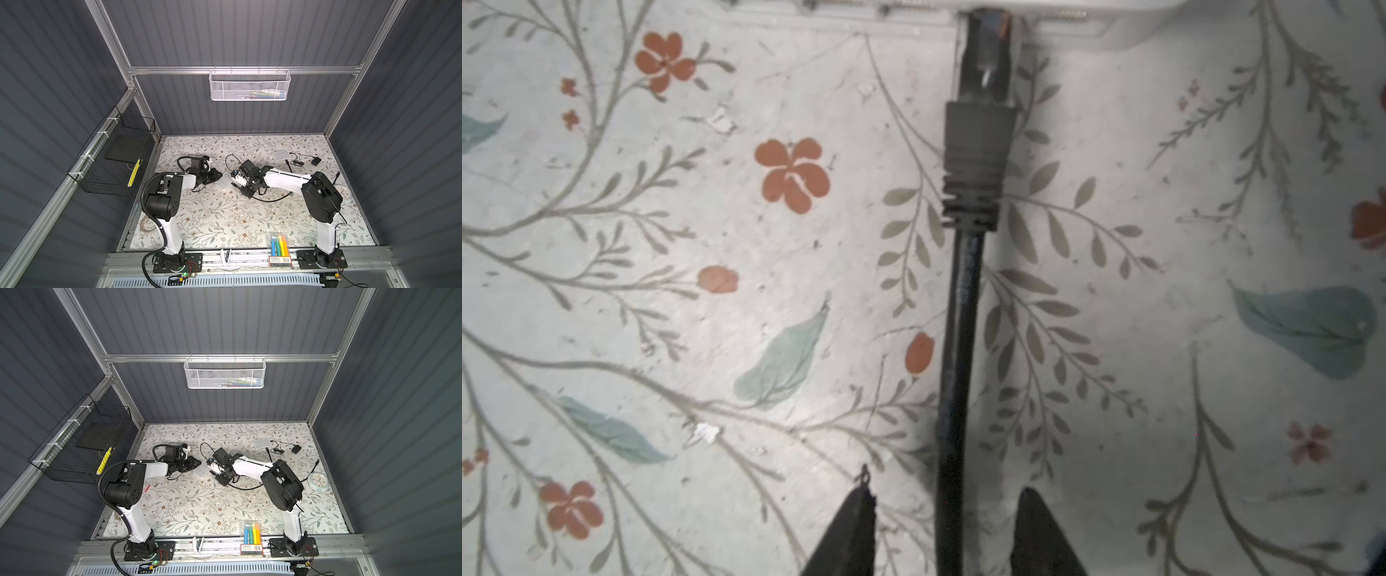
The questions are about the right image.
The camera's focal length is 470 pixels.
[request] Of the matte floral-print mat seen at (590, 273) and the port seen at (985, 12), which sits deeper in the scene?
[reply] The matte floral-print mat
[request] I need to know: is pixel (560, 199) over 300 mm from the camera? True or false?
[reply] False
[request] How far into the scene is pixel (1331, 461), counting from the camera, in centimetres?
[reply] 10.9 cm
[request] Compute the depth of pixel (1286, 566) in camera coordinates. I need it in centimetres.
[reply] 11.5 cm
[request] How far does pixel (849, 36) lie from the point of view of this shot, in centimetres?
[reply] 9.9 cm
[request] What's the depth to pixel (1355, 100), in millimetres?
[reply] 94 mm
